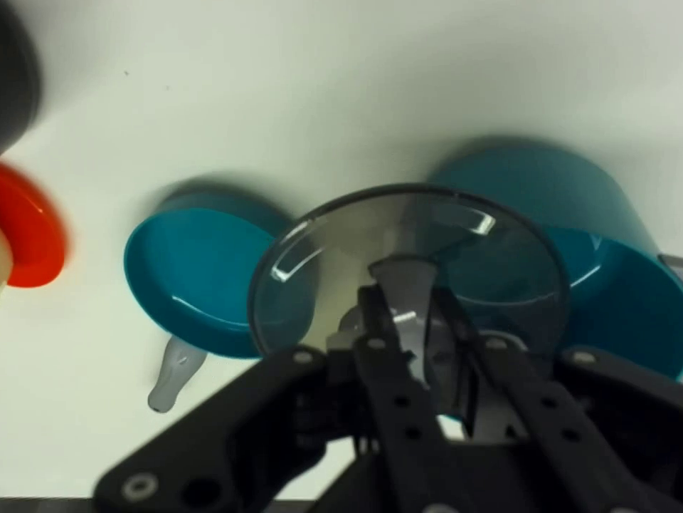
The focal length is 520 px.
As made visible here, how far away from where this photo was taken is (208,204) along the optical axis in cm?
26.7

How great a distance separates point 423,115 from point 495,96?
1.23 inches

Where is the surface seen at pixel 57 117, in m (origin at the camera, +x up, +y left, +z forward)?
(0.075, 0.152, 0.271)

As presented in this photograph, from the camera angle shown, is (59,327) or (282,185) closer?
(282,185)

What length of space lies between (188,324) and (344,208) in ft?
0.666

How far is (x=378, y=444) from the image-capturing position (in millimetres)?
89

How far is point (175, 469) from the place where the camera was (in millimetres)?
85

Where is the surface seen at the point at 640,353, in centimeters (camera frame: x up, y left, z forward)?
(-4.1, -12.4, 22.7)

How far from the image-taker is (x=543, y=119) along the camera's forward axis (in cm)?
23.7

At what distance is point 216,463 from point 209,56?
0.203 m

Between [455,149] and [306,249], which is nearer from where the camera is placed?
[306,249]

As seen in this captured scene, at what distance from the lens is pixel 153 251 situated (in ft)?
1.012

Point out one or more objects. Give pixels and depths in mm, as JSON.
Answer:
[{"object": "teal pan", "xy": [196, 278], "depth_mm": 323}, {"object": "dark pot", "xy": [1, 79], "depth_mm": 223}, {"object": "blue pot", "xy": [548, 188], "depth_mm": 202}, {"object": "red plate", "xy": [19, 228], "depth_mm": 313}, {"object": "lid", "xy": [339, 239], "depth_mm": 170}]

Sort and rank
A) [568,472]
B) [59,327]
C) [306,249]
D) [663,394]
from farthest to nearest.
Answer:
[59,327] → [306,249] → [663,394] → [568,472]

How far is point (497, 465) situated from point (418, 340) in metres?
0.069

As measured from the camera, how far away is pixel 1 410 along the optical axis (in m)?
0.467

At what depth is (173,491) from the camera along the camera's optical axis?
8.1 cm

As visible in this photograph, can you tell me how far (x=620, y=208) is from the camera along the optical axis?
205mm
